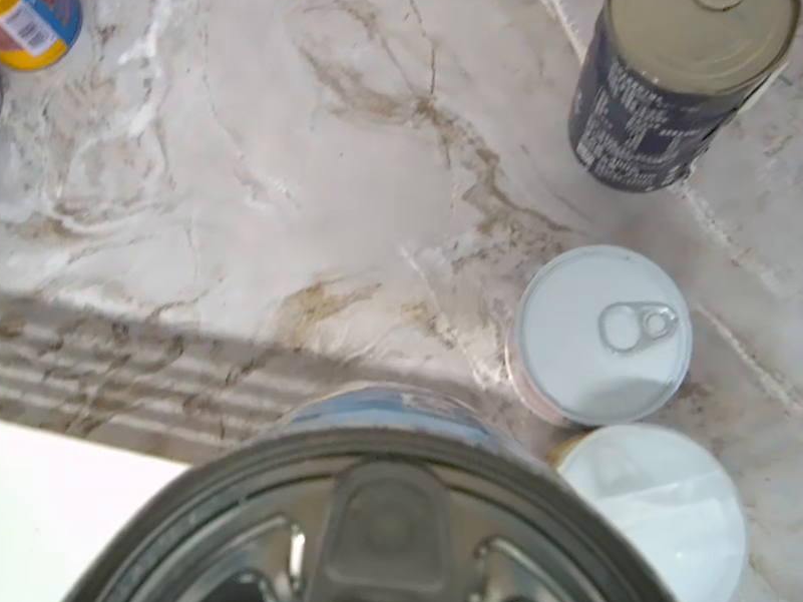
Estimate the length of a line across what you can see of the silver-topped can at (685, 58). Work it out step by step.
Physical span ≈ 6.9 cm
Edge pixels: (595, 25), (764, 87)
Span in pixels = √((764 - 595)² + (87 - 25)²) = 180 px
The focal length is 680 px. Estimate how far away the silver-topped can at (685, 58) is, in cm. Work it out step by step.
Depth = focal length × physical span / span in pixels = 680 × 6.9 / 180 = 26.1 cm
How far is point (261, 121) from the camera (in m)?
0.401
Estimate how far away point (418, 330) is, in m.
0.367
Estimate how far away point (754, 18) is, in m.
0.267
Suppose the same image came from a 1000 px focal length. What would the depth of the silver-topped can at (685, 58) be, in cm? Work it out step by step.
Depth = focal length × physical span / span in pixels = 1000 × 6.9 / 180 = 38.3 cm
